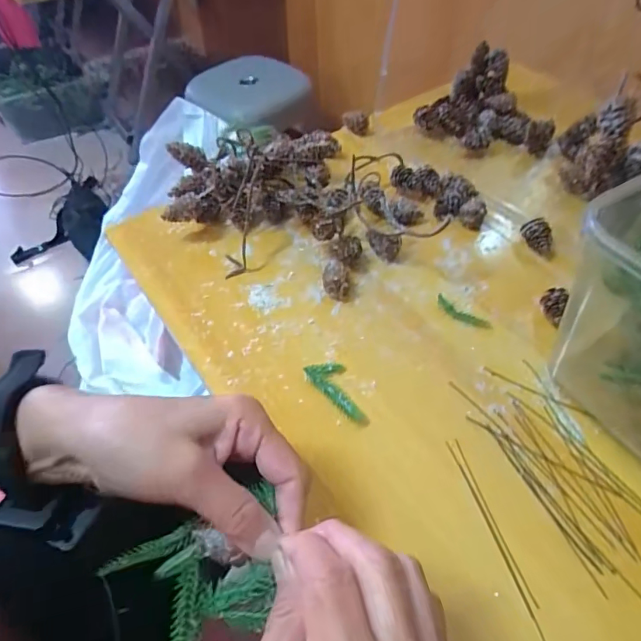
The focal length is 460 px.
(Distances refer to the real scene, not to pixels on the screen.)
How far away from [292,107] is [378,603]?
3.815 feet

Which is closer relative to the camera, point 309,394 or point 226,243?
point 309,394

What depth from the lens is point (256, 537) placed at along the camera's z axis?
0.697 feet

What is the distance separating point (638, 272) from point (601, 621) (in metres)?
0.19

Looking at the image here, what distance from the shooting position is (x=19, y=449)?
230 mm

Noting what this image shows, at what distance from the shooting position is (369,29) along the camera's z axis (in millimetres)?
1024

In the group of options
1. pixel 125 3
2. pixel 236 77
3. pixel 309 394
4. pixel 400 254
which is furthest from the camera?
pixel 125 3

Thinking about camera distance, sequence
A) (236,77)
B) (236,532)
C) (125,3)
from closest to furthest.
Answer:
1. (236,532)
2. (236,77)
3. (125,3)

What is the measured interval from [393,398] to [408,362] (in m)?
0.03

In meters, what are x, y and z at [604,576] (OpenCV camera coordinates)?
(0.161, 0.145, 0.259)

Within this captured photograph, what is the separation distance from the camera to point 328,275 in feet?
1.25

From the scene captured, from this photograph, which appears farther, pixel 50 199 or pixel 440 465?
pixel 50 199

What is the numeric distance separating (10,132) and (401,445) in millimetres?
1755

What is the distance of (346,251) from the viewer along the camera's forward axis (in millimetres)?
389

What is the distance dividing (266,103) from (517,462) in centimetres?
109.5

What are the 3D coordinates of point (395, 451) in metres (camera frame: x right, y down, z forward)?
(0.050, 0.088, 0.306)

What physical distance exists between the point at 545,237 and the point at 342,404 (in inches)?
9.40

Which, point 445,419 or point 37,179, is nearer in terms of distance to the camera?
point 445,419

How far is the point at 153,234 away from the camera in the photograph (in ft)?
1.45

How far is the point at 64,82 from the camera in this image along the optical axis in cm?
147.9

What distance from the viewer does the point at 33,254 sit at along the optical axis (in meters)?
1.19

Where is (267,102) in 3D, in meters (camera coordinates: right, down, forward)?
(-0.134, -0.547, 1.148)

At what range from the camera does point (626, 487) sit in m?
0.29
